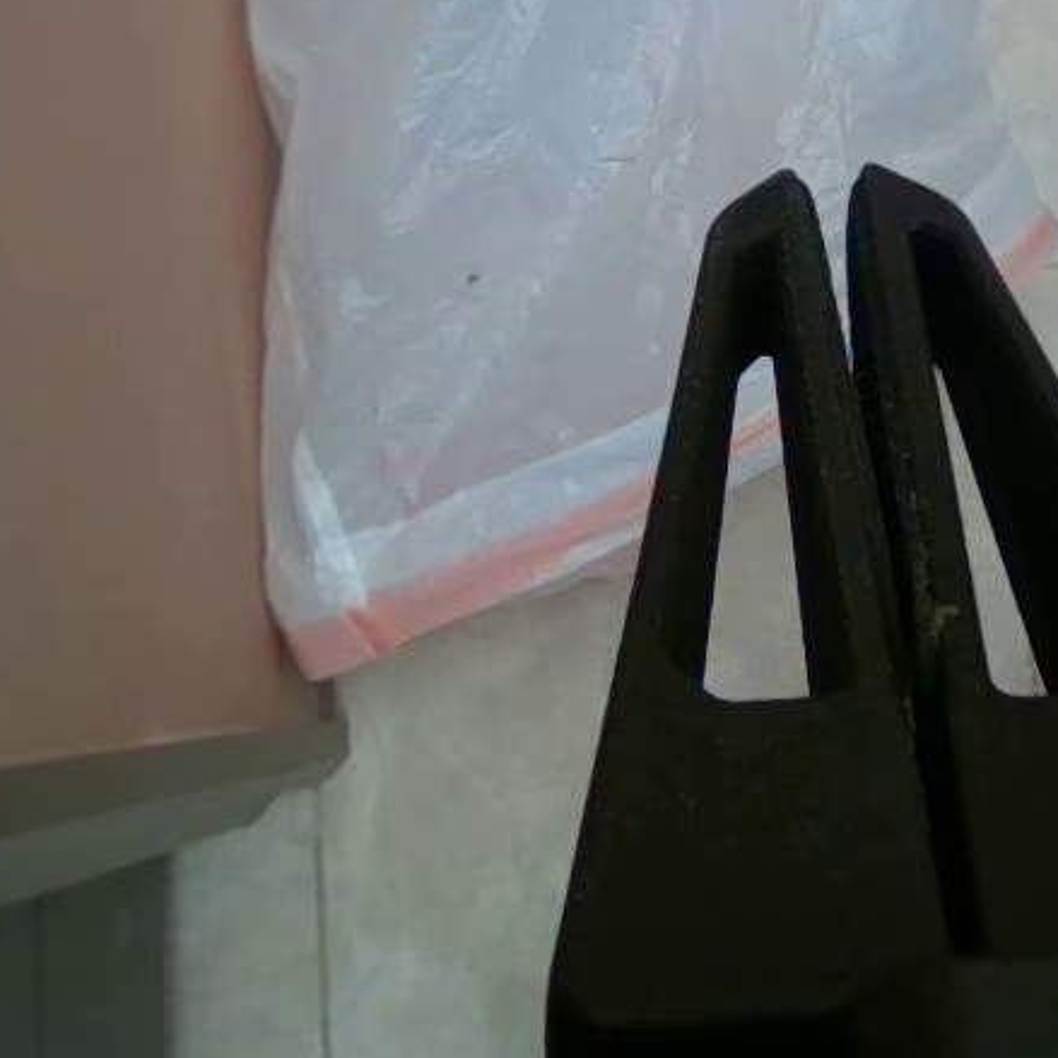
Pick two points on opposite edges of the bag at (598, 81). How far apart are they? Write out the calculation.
Real size ≈ 26.9 cm
Opposite edges: (268, 100), (978, 61)
Size in pixels = √((978 - 268)² + (100 - 61)²) = 711 px
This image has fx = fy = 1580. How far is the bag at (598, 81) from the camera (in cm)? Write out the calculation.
Depth = focal length · real size / size in pixels = 1580 · 26.9 / 711 = 59.8 cm
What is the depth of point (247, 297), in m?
0.579
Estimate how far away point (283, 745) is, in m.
0.574
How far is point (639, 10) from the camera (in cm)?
58.5
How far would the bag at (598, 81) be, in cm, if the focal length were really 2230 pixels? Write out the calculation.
Depth = focal length · real size / size in pixels = 2230 · 26.9 / 711 = 84.4 cm
